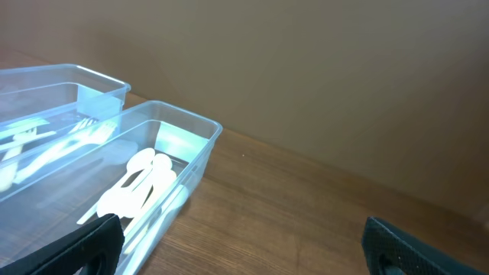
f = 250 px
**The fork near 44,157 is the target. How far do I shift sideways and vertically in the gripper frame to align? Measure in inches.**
11.0 in left, then 3.9 in down

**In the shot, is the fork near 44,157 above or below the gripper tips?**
above

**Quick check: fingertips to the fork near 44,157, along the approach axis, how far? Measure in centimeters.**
22.7 cm

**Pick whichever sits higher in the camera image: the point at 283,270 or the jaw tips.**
the jaw tips

